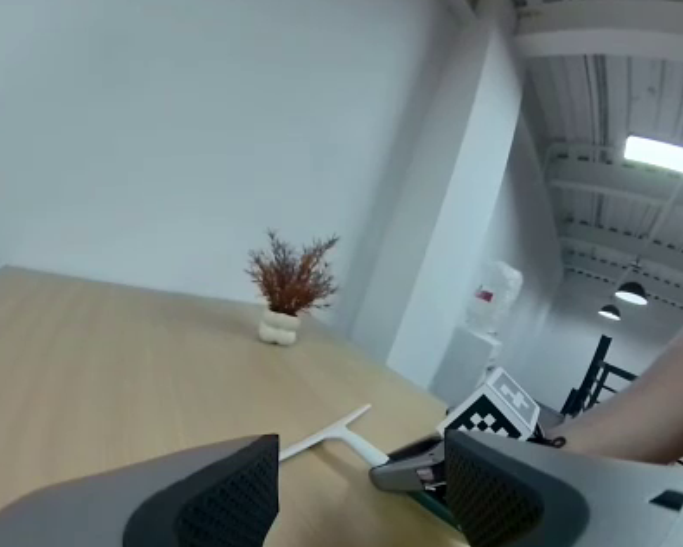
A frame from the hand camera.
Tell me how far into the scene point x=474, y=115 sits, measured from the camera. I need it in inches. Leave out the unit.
41.3
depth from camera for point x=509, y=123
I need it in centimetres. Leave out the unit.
125.2
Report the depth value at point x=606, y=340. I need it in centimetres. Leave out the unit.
235.8
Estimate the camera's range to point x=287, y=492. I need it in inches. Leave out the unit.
8.6
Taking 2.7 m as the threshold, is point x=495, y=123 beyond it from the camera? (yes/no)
No
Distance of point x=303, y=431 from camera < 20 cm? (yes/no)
No
